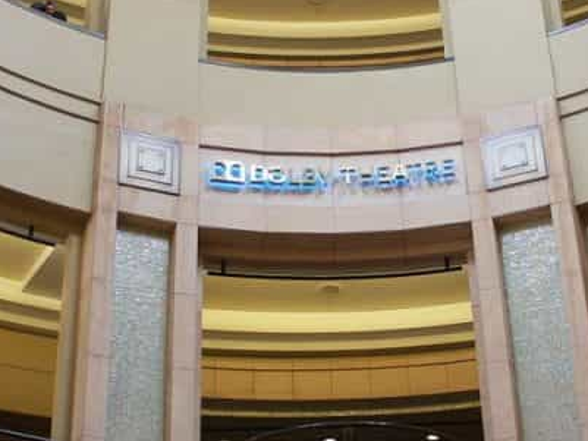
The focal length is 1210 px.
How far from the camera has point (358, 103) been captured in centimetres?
1345

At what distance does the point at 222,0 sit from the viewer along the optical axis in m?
16.7

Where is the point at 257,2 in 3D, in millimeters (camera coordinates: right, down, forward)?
(-489, -2967, 16569)

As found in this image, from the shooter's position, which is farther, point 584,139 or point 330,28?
point 330,28

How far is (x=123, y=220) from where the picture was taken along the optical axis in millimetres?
12232

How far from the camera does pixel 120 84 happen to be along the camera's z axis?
1287cm

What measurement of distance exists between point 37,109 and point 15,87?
0.30m

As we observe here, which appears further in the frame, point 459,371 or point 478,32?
point 459,371

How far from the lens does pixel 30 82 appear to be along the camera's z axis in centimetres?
1233

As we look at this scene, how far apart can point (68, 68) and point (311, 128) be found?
2.65 metres

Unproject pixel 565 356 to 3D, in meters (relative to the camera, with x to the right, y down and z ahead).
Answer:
(2.61, 1.31, 11.45)

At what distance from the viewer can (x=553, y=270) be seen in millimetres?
11940

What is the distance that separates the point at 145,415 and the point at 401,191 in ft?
11.9

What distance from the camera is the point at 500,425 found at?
11278 millimetres

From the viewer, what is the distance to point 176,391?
37.7 ft

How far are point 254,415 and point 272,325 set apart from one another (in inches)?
48.7

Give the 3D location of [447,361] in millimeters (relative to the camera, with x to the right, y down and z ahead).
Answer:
(2120, 1937, 16460)

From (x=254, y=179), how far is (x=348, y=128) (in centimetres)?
124

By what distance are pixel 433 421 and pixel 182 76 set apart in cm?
608

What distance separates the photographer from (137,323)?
11.8 metres

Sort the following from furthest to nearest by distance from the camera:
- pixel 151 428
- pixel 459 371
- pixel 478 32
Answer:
pixel 459 371 > pixel 478 32 > pixel 151 428

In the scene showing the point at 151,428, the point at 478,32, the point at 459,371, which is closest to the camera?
the point at 151,428
